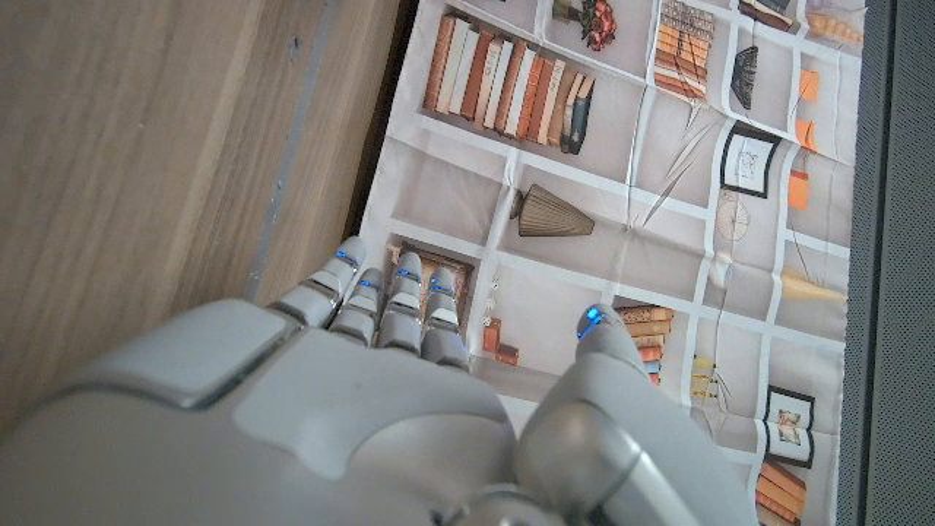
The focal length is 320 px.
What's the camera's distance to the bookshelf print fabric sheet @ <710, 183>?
Looks like 54.8 cm.
